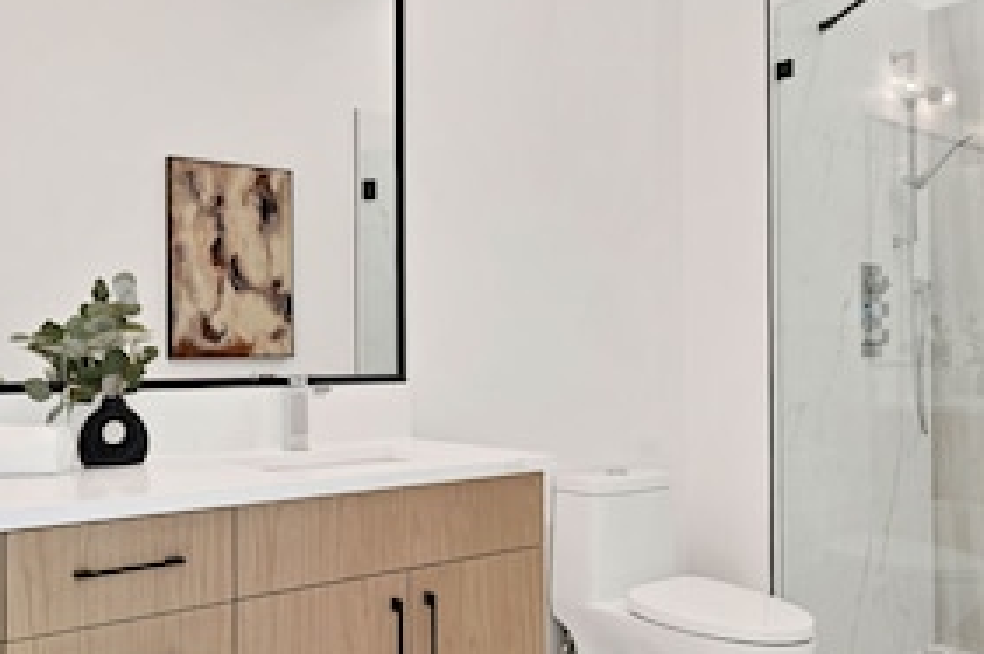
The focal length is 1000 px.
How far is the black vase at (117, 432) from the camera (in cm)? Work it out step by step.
Endpoints: (76, 437), (149, 437)
True size ≈ 13.2 cm
Apparent size = 149 - 76 = 73 px
Depth = focal length × true size / apparent size = 1000 × 13.2 / 73 = 180.8 cm
